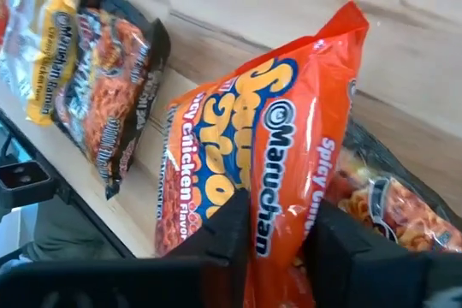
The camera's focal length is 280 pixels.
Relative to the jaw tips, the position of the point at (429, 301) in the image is lower.
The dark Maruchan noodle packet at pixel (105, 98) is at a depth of 19.9 centimeters.
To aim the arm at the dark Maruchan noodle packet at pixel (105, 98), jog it 11.4 centimeters left and 2.4 centimeters up.
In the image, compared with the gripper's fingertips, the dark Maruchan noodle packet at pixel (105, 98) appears higher.
